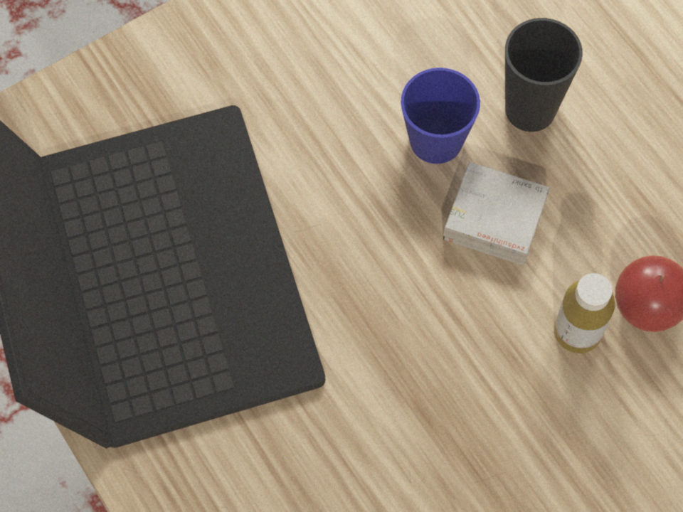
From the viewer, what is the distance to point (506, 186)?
1.40 metres

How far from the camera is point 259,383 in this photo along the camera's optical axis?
1.34m

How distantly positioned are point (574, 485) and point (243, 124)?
0.47 m

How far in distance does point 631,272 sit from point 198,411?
410mm

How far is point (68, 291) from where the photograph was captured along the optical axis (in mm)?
1357

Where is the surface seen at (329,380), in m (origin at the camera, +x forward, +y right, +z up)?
(1.352, -0.011, -0.114)

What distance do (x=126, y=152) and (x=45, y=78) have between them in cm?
12.7

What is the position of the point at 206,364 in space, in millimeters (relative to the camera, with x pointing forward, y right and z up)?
(1346, -123, -99)

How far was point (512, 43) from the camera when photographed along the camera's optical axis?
1.38m

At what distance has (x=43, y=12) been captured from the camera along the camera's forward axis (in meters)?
2.35

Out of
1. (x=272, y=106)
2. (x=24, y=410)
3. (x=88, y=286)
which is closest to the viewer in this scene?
(x=88, y=286)

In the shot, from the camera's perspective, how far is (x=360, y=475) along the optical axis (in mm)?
1317

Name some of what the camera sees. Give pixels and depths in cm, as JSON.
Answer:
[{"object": "box", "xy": [496, 213], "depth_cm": 138.7}]

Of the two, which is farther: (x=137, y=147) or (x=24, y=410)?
(x=24, y=410)

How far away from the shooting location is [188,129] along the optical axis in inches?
56.79

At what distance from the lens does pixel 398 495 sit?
1.31 meters

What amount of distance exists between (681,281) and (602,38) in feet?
0.98

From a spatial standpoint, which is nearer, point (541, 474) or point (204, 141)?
point (541, 474)
